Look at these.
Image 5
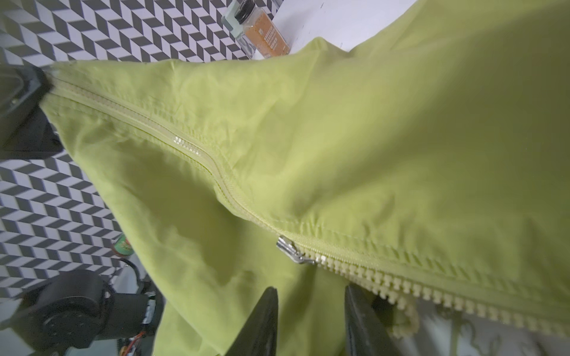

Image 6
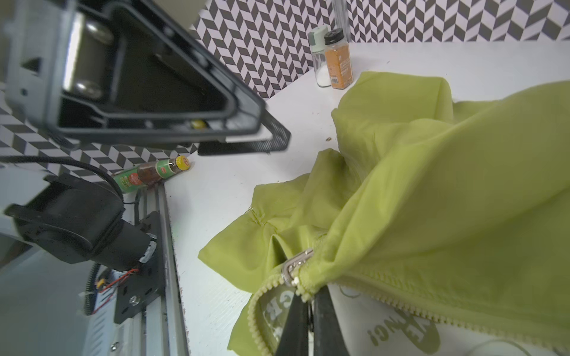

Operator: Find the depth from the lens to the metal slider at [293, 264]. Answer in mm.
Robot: 93 mm
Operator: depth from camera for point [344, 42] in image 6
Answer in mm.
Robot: 438 mm
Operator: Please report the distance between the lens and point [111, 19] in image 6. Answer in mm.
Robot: 81 mm
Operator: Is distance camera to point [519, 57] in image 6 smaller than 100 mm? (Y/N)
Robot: N
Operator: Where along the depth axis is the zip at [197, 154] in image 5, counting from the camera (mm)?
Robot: 149 mm
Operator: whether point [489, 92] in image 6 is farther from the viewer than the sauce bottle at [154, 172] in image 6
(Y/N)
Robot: N
